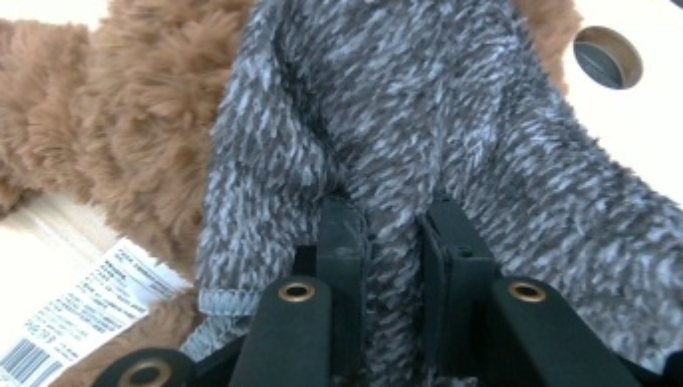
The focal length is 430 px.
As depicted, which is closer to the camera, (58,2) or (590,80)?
(58,2)

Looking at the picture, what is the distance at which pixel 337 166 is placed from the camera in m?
0.102

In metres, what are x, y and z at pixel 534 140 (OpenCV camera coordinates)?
(0.054, -0.015, 0.119)

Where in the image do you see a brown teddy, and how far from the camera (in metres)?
(116,106), 0.154 metres

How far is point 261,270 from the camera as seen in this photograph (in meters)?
0.096

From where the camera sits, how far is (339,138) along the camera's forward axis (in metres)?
0.098

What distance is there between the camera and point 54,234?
194 mm

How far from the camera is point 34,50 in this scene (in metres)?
0.160

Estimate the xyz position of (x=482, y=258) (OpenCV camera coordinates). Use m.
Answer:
(0.025, 0.012, 0.077)

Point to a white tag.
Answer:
(86,320)

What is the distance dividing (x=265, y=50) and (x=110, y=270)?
0.131m

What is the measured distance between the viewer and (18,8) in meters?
0.228

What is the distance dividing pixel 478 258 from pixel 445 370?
2.3 centimetres

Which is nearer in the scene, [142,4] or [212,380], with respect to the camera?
[212,380]

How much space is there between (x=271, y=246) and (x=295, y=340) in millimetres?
39

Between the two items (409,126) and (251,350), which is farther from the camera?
(409,126)

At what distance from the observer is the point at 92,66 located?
0.517 ft

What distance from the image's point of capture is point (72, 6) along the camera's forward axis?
0.767 feet
